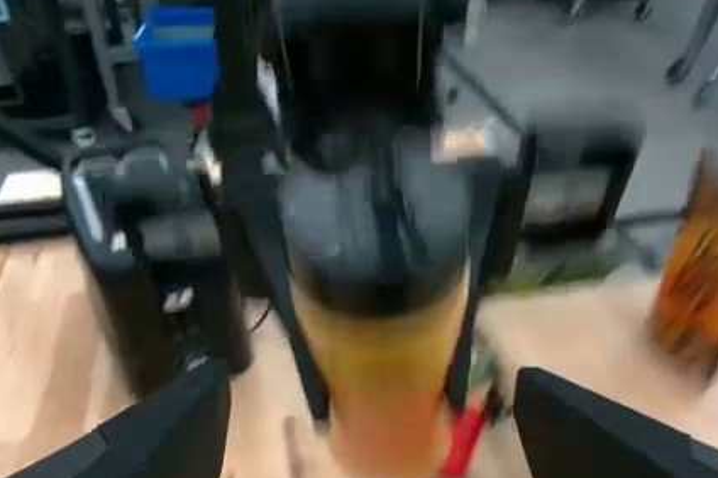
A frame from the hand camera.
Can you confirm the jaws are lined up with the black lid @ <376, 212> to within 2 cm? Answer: No.
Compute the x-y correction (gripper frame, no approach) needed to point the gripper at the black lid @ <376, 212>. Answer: Right: 0.1 cm / up: 3.0 cm.
